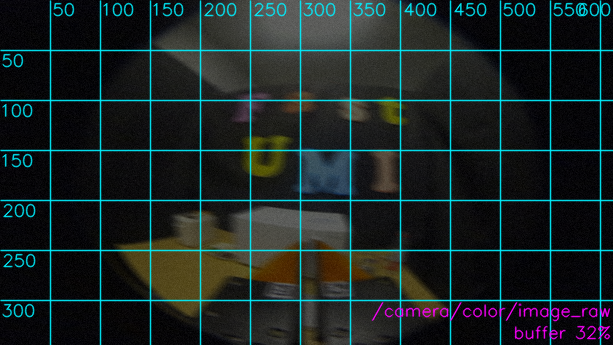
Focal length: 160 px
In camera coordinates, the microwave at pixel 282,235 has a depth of 445 millimeters.
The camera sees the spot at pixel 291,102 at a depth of 1078 millimeters.
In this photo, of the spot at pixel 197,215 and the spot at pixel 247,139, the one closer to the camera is the spot at pixel 197,215.
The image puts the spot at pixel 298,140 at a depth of 984 millimeters.
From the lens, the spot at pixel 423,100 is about 816 millimeters away.
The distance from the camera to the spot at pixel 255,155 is 1009 millimeters.
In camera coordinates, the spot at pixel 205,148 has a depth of 1049 millimeters.
